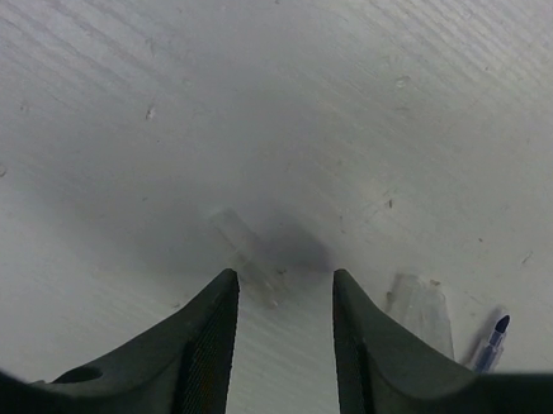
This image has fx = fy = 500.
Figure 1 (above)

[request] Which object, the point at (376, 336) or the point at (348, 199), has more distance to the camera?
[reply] the point at (348, 199)
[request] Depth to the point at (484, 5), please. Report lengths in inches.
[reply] ~4.8 inches
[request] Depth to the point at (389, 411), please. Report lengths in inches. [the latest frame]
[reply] ~2.3 inches
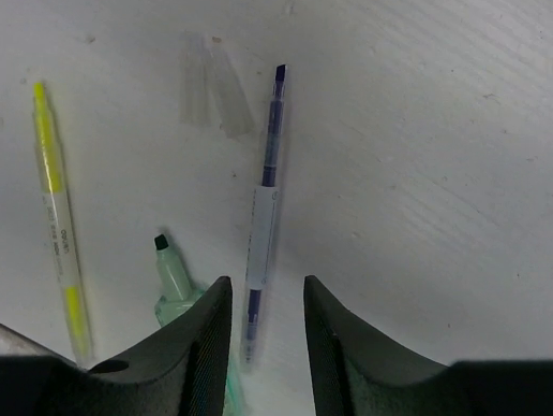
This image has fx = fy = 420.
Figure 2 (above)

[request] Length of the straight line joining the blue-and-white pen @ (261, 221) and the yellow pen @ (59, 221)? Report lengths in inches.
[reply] ~3.7 inches
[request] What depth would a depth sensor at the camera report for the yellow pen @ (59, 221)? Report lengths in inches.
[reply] ~7.4 inches
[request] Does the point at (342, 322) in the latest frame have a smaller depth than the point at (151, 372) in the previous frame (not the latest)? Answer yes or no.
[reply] no
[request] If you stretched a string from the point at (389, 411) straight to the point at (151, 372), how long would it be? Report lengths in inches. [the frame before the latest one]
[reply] ~1.4 inches
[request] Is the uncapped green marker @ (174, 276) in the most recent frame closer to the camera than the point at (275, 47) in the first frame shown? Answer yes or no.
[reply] no
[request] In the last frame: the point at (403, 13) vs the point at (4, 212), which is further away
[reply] the point at (4, 212)
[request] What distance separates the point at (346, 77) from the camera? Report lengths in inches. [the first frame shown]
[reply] ~5.1 inches
